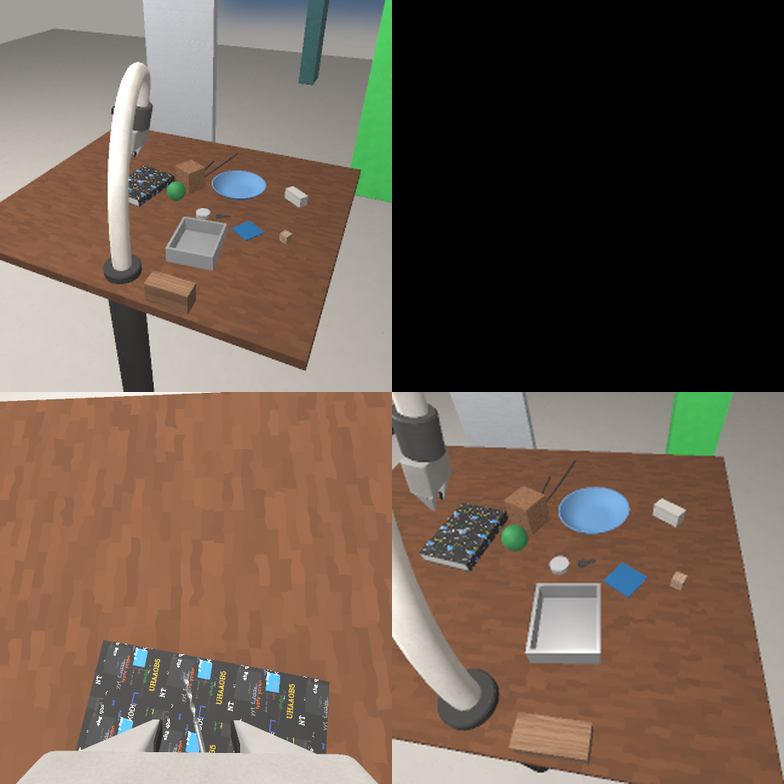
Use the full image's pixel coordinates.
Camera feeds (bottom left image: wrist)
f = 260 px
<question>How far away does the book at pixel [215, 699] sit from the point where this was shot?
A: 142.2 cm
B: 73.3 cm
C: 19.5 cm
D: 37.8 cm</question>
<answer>C</answer>
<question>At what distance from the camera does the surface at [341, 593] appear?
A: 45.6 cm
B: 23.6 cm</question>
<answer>B</answer>
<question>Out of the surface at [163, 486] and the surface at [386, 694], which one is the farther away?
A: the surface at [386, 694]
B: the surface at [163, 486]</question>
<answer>B</answer>
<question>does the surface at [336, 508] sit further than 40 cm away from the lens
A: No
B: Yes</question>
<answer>A</answer>
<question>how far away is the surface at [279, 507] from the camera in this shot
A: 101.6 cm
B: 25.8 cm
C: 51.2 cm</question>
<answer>B</answer>
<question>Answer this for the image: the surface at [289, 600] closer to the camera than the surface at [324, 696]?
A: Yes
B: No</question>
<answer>B</answer>
